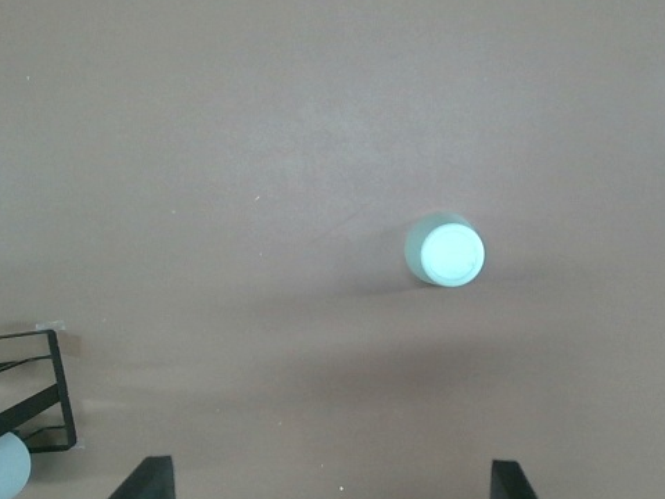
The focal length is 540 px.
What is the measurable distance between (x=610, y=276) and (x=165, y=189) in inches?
18.53

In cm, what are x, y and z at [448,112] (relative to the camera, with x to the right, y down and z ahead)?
(11.7, -13.7, 54.0)

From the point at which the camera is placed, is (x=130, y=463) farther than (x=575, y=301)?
Yes

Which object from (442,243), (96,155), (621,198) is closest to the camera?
(442,243)

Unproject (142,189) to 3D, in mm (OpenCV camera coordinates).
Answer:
(-194, -61, 569)

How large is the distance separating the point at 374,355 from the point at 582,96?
13.38 inches

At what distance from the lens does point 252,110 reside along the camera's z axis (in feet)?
1.818

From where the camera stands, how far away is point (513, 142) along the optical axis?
1.762 feet

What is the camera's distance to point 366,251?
1.826ft

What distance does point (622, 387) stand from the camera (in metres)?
0.548

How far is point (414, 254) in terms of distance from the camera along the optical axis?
507 mm

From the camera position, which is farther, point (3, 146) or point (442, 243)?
point (3, 146)

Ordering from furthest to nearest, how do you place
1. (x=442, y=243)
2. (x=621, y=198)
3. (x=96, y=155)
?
(x=96, y=155), (x=621, y=198), (x=442, y=243)

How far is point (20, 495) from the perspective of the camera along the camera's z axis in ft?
1.991

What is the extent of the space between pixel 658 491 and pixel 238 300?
508 mm

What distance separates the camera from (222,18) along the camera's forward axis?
549 mm

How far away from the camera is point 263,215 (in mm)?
561

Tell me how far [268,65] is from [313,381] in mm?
328

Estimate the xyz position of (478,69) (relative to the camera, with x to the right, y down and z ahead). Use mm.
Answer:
(146, -179, 534)

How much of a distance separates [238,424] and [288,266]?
18.2 centimetres

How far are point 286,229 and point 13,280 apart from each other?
0.966 feet

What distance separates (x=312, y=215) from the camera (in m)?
0.558
